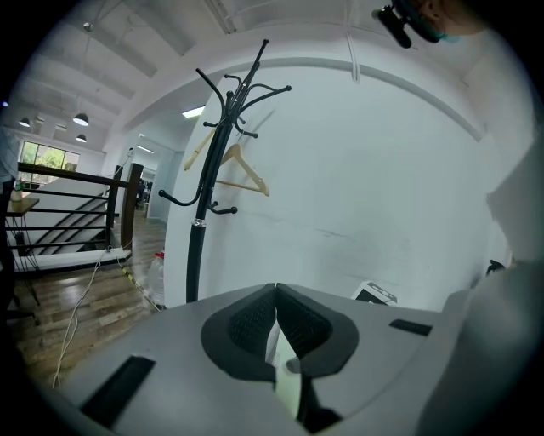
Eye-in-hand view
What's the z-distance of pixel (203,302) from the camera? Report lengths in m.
Pixel (203,302) sits about 0.068 meters away.
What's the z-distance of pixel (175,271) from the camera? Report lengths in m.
Pixel (175,271) sits about 0.738 meters away.
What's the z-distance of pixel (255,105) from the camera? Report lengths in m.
Pixel (255,105) sits about 0.660 meters away.
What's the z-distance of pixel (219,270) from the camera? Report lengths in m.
Pixel (219,270) sits about 0.643 meters away.
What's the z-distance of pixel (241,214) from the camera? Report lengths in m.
Pixel (241,214) sits about 0.628 meters away.
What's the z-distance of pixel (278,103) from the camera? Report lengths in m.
Pixel (278,103) sits about 0.622 meters away.
